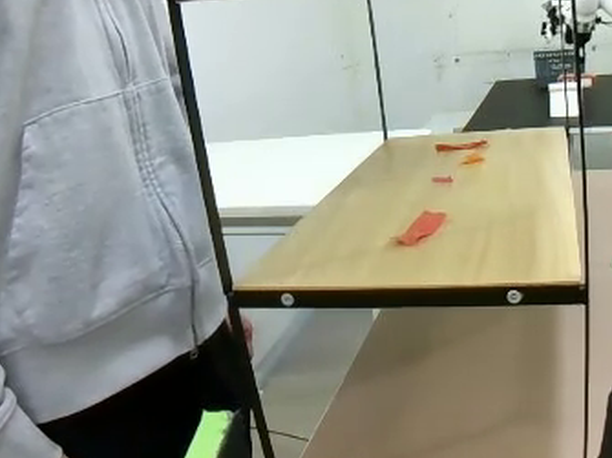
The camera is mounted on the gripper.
In this image, the depth of the spot at pixel (377,258) is roughly 40 cm.
The actual distance between the spot at pixel (519,115) and the spot at pixel (377,258) is close to 174 cm.
The distance from the camera to the spot at pixel (598,333) is 56 cm.
The 3D distance between the spot at pixel (245,132) and the spot at pixel (598,333) comes to 199 cm.
The spot at pixel (495,13) has a depth from the camera of 333 cm.
When the spot at pixel (245,132) and the spot at pixel (519,115) are compared by camera distance, the farther is the spot at pixel (245,132).
In camera coordinates, the spot at pixel (576,285) has a depth of 32 cm.
